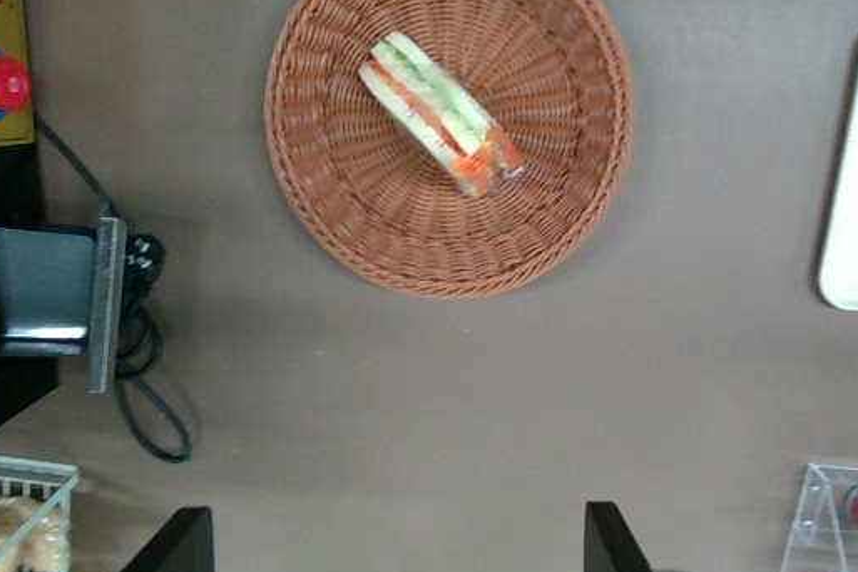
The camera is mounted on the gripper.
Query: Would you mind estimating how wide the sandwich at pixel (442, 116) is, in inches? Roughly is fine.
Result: 2 in or so.
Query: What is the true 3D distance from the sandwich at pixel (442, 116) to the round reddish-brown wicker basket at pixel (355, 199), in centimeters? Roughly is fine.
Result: Looks like 15 cm.
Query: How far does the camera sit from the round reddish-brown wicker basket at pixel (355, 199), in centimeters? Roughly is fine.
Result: 57 cm from the camera.
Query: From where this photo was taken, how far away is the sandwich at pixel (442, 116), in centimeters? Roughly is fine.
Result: It's about 46 cm away.
